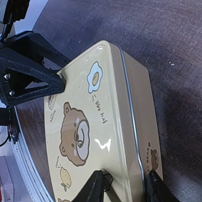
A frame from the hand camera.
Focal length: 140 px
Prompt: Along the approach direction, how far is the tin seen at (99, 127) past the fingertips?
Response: Around 17 mm forward.

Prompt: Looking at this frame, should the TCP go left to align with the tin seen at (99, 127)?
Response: yes

